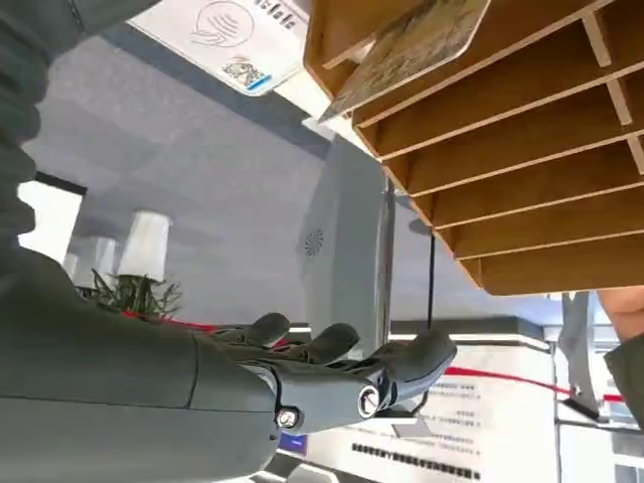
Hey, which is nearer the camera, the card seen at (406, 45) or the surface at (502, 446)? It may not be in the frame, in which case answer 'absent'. card seen at (406, 45)
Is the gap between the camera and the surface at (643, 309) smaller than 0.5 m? nope
